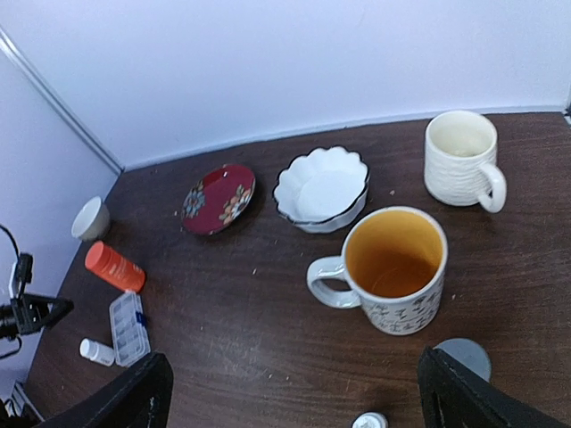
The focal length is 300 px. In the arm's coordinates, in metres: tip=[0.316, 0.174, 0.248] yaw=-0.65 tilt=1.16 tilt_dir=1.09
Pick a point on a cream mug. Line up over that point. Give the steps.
Cream mug: at (462, 174)
Spot straight below the gripper: (379, 404)
Error right in the image ≈ 0.147 m
Error up in the image ≈ 0.216 m
Image right, in the arm's axes = (cos(yaw), sin(yaw)) = (cos(-0.65), sin(-0.65)) = (0.796, -0.605)
Image up, in the arm's axes = (-sin(yaw), cos(yaw)) = (0.605, 0.796)
Move = error right * image right + error up * image up = 0.147 * (0.796, -0.605) + 0.216 * (0.605, 0.796) = (0.248, 0.083) m
Target = tip + move = (0.316, 0.174) + (0.248, 0.083) = (0.564, 0.257) m
Distance to move = sqrt(0.248^2 + 0.083^2) = 0.262 m
Already lined up (within 0.02 m)? 0.262 >= 0.02, so no
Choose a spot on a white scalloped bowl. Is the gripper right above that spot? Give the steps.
White scalloped bowl: at (319, 193)
Spot straight below the gripper: (379, 404)
Error right in the image ≈ -0.041 m
Error up in the image ≈ 0.295 m
Image right, in the arm's axes = (cos(yaw), sin(yaw)) = (cos(-0.65), sin(-0.65)) = (0.796, -0.605)
Image up, in the arm's axes = (-sin(yaw), cos(yaw)) = (0.605, 0.796)
Move = error right * image right + error up * image up = -0.041 * (0.796, -0.605) + 0.295 * (0.605, 0.796) = (0.146, 0.260) m
Target = tip + move = (0.316, 0.174) + (0.146, 0.260) = (0.462, 0.434) m
Distance to move = sqrt(0.146^2 + 0.260^2) = 0.298 m
Lined up (within 0.02 m)? 0.298 >= 0.02, so no
